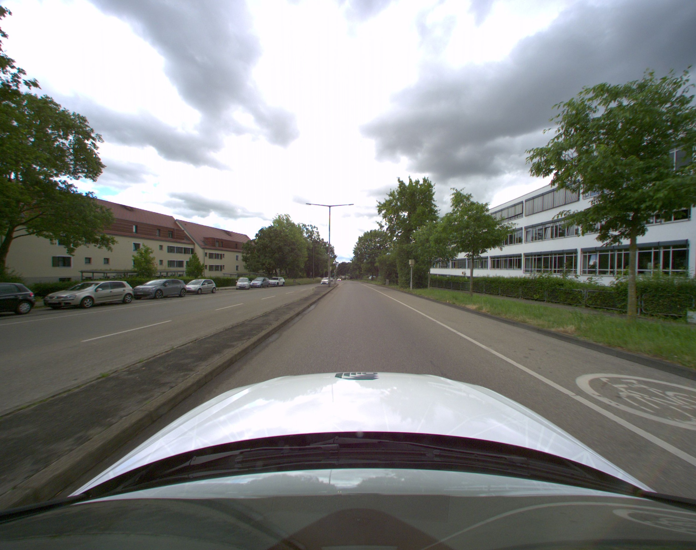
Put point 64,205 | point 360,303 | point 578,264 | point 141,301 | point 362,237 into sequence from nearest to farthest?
1. point 360,303
2. point 141,301
3. point 64,205
4. point 578,264
5. point 362,237

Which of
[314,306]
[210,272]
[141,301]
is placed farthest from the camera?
[210,272]

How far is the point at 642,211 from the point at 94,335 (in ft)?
46.7

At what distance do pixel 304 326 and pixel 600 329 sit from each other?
7.43 meters

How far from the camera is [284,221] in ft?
202

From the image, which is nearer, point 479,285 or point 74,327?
point 74,327

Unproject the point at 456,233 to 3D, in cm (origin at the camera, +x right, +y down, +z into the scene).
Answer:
(553, -212, 1387)

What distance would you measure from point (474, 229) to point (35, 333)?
17779 mm

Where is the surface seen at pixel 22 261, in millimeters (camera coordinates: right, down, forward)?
(-39032, -1367, 30792)

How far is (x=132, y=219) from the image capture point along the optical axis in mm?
47103

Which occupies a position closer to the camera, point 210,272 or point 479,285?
point 479,285

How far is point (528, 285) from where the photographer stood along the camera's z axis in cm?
1786

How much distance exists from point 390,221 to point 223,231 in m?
59.6

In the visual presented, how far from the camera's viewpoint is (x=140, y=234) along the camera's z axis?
45659mm

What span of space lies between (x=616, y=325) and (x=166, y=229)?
62.6 metres

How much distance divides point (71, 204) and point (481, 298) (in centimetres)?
3306

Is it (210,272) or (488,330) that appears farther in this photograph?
(210,272)

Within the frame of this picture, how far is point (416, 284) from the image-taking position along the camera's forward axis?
90.0 feet

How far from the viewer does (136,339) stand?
6701 millimetres

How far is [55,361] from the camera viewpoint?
16.4ft

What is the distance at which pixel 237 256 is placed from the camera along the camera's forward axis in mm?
70905

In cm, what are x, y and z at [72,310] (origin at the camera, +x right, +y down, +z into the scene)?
(-1476, 191, 1371)

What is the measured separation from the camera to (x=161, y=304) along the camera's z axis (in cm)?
1605
